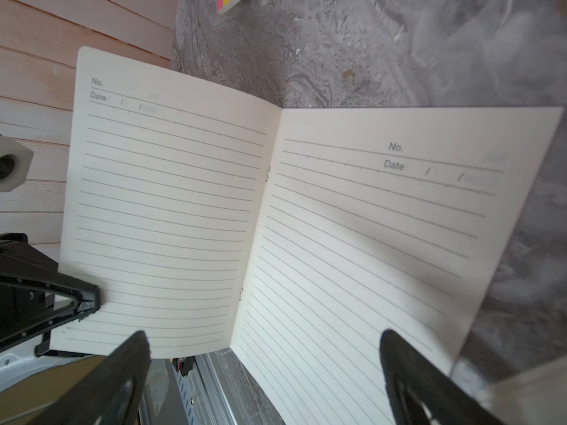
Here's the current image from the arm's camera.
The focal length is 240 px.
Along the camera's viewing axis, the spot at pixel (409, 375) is 82 mm out.
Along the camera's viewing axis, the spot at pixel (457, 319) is 105 mm out.
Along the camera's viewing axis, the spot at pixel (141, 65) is 139 mm out.
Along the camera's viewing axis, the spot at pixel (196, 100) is 154 mm out.
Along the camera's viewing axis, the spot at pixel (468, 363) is 102 mm out.
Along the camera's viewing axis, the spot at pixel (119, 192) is 149 mm out.
